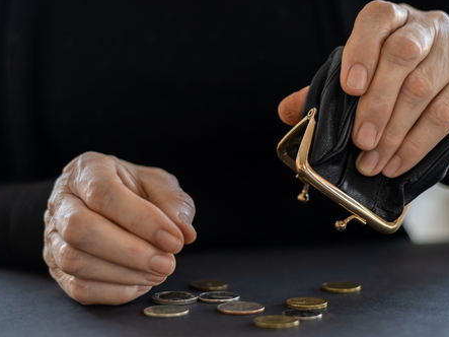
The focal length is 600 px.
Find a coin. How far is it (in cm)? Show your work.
Pixel: (240, 308)
Edge pixels: (217, 308), (265, 308)
Size in pixels = 265 - 217 = 48 px
Actual size ≈ 2.4 cm
Distance from the camera = focal length · actual size / size in pixels = 600 · 2.4 / 48 = 30.0 cm
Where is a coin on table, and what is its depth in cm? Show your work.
Pixel: (276, 322)
Edge pixels: (253, 321), (299, 322)
Size in pixels = √((299 - 253)² + (322 - 321)²) = 46 px
Actual size ≈ 2.1 cm
Distance from the camera = focal length · actual size / size in pixels = 600 · 2.1 / 46 = 27.4 cm
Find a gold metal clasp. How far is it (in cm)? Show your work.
Pixel: (322, 183)
Edge pixels: (285, 135), (386, 233)
Size in pixels = √((386 - 285)² + (233 - 135)²) = 141 px
Actual size ≈ 7.5 cm
Distance from the camera = focal length · actual size / size in pixels = 600 · 7.5 / 141 = 31.9 cm
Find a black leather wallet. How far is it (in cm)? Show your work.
Pixel: (340, 154)
Edge pixels: (303, 118), (410, 201)
Size in pixels = √((410 - 303)² + (201 - 118)²) = 135 px
Actual size ≈ 7.3 cm
Distance from the camera = focal length · actual size / size in pixels = 600 · 7.3 / 135 = 32.4 cm
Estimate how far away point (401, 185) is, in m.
0.336
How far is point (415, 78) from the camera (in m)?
0.311
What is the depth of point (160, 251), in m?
0.306
